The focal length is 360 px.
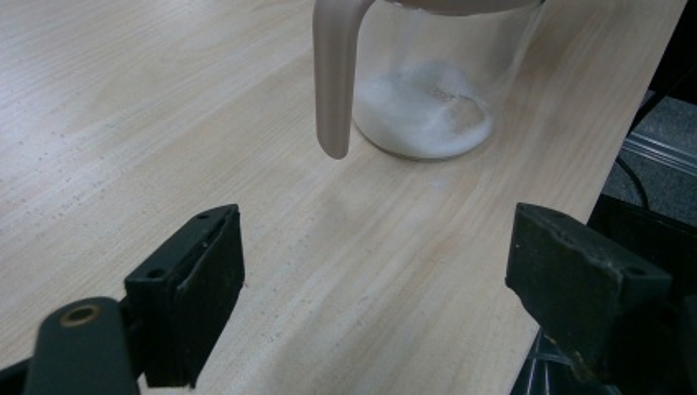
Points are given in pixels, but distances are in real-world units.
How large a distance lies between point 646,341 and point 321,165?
143 mm

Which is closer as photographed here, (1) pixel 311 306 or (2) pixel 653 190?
(1) pixel 311 306

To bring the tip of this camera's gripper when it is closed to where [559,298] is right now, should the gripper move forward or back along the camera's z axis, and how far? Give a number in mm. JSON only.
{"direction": "back", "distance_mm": 39}

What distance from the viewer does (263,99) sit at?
0.211 meters

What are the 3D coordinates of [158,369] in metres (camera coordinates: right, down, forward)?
(-0.036, 0.032, 0.067)

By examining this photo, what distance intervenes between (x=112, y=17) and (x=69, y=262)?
0.210 meters

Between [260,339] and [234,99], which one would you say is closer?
[260,339]

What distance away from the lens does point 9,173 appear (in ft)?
0.573

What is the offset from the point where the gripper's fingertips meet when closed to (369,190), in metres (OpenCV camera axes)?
(0.000, -0.011, 0.059)

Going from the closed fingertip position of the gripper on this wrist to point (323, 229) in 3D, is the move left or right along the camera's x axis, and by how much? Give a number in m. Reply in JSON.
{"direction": "left", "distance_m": 0.021}

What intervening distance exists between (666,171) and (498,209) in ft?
3.416

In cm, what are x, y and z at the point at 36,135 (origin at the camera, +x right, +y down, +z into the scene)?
(-16.8, -3.3, 19.0)

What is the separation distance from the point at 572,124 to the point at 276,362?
0.199 meters

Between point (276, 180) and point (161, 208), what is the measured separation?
5.4 centimetres

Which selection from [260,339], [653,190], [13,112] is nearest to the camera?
[260,339]

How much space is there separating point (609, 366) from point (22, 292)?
0.629ft

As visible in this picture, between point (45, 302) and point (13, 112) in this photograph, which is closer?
point (45, 302)

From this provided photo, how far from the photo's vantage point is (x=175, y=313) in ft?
0.208

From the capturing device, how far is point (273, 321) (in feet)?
0.441

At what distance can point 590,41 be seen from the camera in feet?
0.839

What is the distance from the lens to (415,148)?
0.574ft

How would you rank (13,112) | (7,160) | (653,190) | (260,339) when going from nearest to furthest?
(260,339), (7,160), (13,112), (653,190)

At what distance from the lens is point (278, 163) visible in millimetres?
182

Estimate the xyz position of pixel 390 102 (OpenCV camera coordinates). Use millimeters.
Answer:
(19, -43, 161)

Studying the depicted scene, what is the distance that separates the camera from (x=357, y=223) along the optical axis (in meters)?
0.161

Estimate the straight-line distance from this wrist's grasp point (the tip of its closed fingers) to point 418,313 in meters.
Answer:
0.047

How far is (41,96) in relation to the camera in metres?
0.210
